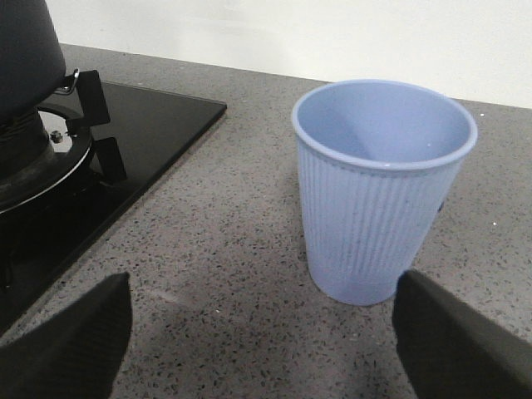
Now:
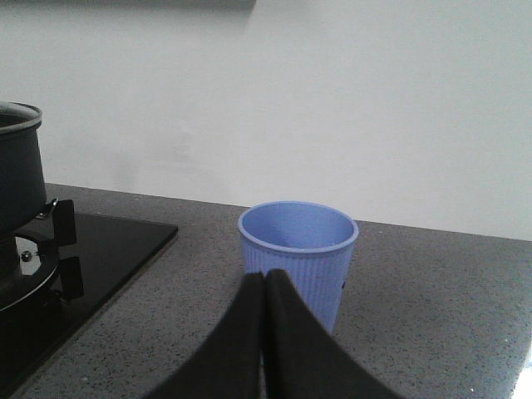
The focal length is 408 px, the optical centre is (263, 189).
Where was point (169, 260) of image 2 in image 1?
[215, 146]
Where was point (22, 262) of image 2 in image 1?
[53, 143]
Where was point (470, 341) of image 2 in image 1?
out of view
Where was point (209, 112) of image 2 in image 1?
out of view
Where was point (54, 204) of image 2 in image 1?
[75, 75]
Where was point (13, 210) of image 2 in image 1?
[20, 86]
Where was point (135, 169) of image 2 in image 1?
[178, 30]
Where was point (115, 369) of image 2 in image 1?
[147, 279]
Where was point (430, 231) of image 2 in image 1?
out of view
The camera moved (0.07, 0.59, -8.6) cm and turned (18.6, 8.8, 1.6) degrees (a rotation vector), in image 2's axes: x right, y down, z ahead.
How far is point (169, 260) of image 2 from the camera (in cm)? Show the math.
Same point in image 1: (215, 146)
Lens distortion: small
With the camera's turn undone = (215, 146) rotated by (-18.6, -8.8, -1.6) degrees = (148, 283)
Shift in y = 283 - 260 = 23 px
Pixels from centre = 283 - 189 = 94 px
Depth = (focal length · move down - pixels from centre · move ahead) / shift = (408 · 0.59 - 94 · (-8.6)) / 23 = (240.72 - (-808.4)) / 23 = 1049.12 / 23 = 45.6 cm
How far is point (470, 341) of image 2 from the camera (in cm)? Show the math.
Same point in image 1: out of view, so can't triangulate
Estimated depth ≈ 34.3 cm
